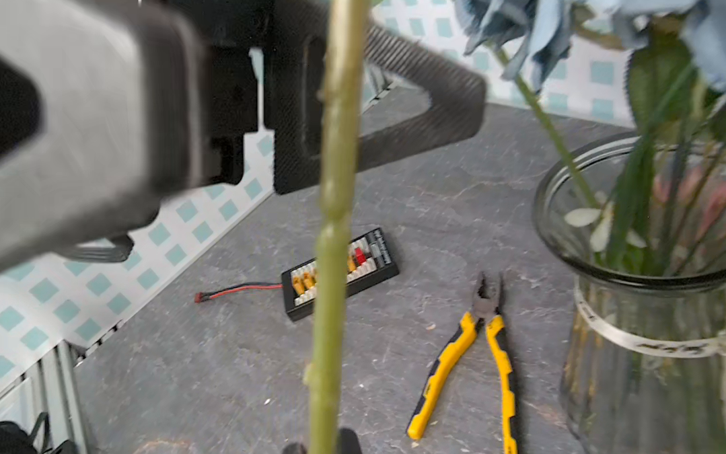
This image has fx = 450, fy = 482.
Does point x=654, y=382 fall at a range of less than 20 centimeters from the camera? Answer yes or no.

No

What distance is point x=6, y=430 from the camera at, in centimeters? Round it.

40 centimeters

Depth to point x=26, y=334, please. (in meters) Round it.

0.65 meters

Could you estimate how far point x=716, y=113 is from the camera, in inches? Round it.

8 inches

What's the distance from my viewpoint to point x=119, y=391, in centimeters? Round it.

57 centimeters

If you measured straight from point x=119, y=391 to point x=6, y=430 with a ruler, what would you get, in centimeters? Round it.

17 centimeters

